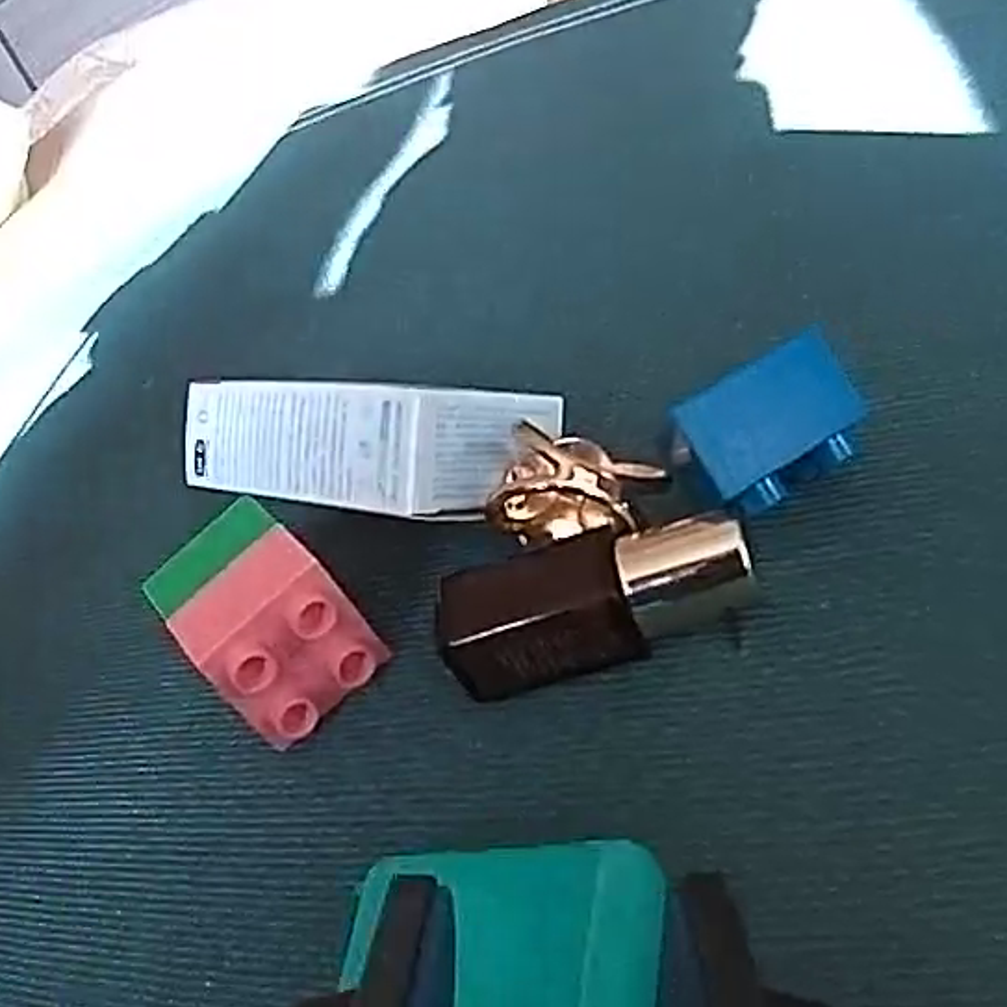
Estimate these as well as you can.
- the pink-green brick seen at (x=266, y=625) broader than 2 cm
- Yes
- the green tablecloth seen at (x=944, y=651) vs the pink-green brick seen at (x=266, y=625), which is further away
- The pink-green brick
- Which is nearest the camera out of the blue brick seen at (x=768, y=420) and the teal case seen at (x=553, y=993)?
- The teal case
- Depth reading at the dark perfume bottle seen at (x=583, y=605)?
- ~19.6 cm
- i need the depth for the gold trinket seen at (x=562, y=481)
- ~21.1 cm
